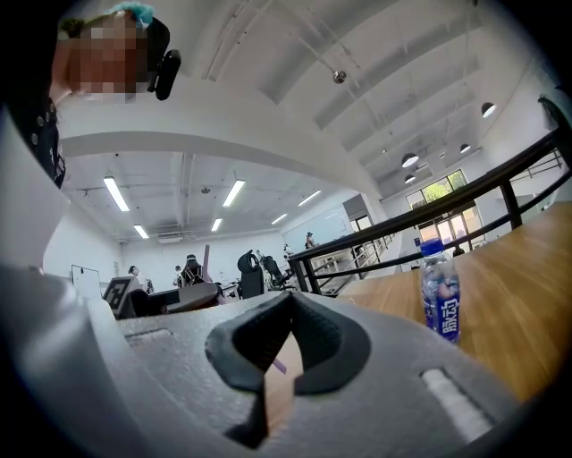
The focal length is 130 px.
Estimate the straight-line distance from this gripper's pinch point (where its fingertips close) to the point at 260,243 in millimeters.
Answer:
7188

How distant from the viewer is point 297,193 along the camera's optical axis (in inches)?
238.74

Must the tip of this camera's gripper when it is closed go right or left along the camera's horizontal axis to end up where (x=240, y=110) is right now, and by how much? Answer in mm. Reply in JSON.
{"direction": "left", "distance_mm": 614}

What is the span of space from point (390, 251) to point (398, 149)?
406.4 centimetres

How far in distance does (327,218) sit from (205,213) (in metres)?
5.436

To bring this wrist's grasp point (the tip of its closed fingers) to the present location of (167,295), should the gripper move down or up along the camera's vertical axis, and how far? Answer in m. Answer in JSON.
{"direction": "down", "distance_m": 0.038}

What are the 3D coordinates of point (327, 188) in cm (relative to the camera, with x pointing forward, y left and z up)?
(591.1, -186.0, 172.5)

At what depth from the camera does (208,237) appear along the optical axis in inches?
237.74

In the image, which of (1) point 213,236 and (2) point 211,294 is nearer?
(2) point 211,294

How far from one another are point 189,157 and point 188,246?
14.846 ft

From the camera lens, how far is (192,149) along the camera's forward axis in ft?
3.533

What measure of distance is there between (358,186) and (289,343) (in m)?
4.242

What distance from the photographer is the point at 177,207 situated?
4.049m

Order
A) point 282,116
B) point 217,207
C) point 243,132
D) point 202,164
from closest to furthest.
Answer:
point 243,132 → point 282,116 → point 202,164 → point 217,207

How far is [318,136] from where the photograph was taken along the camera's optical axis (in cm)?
288.1

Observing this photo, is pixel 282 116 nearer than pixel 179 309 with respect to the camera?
No

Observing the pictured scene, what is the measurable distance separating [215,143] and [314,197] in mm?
5442

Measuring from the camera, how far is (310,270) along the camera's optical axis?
3.857ft

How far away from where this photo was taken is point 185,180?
120.82 inches

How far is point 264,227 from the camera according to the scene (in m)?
7.547

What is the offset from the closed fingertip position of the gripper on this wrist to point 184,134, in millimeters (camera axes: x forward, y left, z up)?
(782, 897, 862)

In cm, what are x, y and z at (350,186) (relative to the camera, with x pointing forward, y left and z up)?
(343.7, -175.8, 108.8)

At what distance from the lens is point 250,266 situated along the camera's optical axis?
1.012 m

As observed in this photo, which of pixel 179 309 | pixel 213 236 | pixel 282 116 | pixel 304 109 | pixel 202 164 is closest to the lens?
pixel 179 309

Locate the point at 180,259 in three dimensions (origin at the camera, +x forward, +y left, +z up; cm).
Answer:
(504.6, 477.8, -151.5)

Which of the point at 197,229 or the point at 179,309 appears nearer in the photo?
the point at 179,309

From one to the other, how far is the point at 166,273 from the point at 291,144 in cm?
672.8
